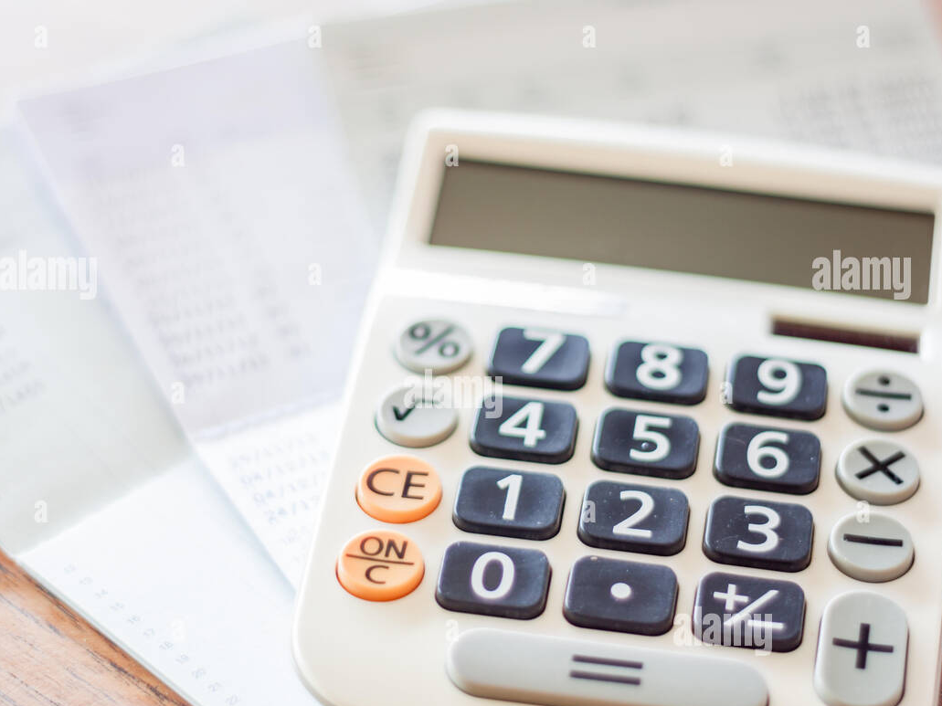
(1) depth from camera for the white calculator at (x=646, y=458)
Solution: It's roughly 28.8 centimetres from the lens.
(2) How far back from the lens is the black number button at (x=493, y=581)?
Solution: It's 27.4 centimetres away.
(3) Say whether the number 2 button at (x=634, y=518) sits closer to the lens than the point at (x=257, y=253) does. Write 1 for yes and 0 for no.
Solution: 1
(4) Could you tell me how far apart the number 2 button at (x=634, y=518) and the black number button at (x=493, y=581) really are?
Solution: Best guess: 2.7 centimetres.
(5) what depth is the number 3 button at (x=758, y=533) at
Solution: About 27.9 centimetres.
